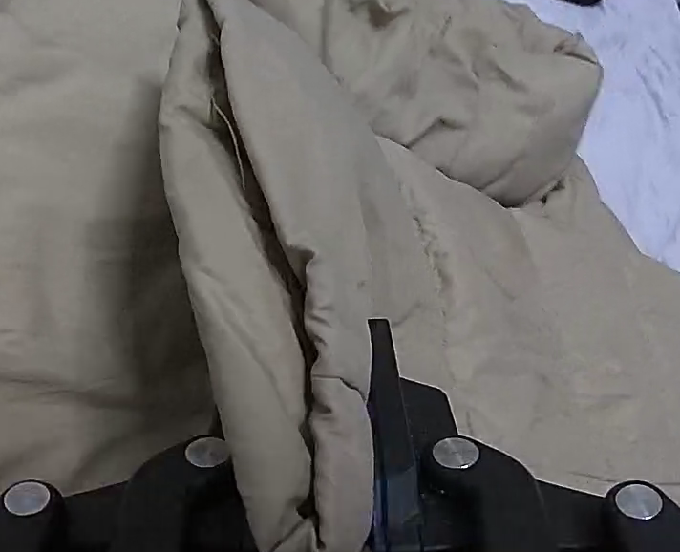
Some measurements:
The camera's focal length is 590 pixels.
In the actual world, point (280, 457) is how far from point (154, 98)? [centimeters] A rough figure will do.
13 centimeters
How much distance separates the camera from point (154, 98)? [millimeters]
169 millimeters
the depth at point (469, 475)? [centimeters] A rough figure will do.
8 centimeters
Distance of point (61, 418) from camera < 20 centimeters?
yes
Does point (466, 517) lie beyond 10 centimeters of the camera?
no
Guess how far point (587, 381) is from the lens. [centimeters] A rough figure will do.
26 centimeters
